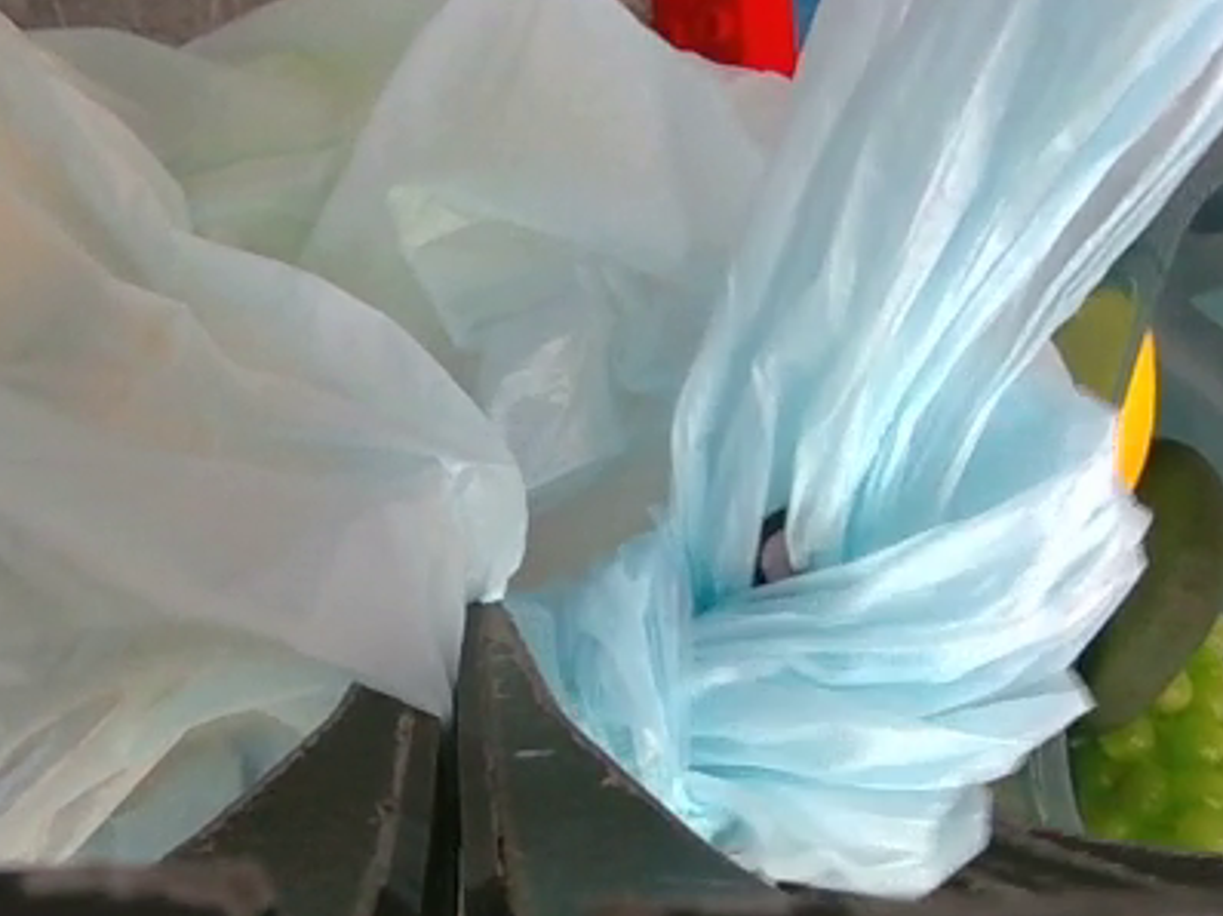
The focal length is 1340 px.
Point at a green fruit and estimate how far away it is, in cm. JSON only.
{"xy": [1160, 625], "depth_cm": 42.3}
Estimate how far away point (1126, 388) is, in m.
0.36
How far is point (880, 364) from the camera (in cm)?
15.0
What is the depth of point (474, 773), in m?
0.10
